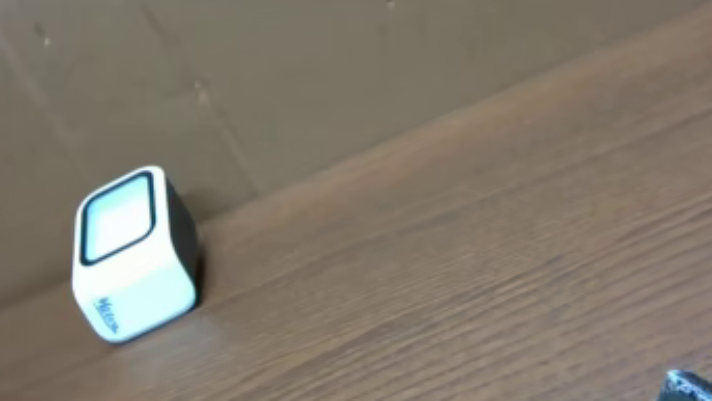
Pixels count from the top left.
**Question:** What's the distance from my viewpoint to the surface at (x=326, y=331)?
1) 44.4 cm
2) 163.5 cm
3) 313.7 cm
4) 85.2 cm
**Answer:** 1) 44.4 cm

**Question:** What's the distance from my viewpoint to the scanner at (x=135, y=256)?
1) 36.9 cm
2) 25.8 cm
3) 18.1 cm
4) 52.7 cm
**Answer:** 4) 52.7 cm

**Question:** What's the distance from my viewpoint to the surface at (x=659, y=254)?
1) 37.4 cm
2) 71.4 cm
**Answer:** 1) 37.4 cm

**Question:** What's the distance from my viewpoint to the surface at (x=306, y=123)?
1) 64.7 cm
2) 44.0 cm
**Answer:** 1) 64.7 cm

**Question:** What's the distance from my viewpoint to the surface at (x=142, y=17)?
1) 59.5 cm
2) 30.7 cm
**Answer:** 1) 59.5 cm

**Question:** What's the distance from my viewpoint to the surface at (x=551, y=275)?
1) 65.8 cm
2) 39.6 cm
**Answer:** 2) 39.6 cm

